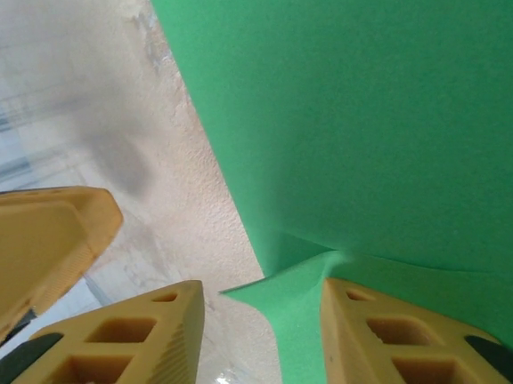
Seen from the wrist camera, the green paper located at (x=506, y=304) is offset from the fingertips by 41 millimetres to the right.
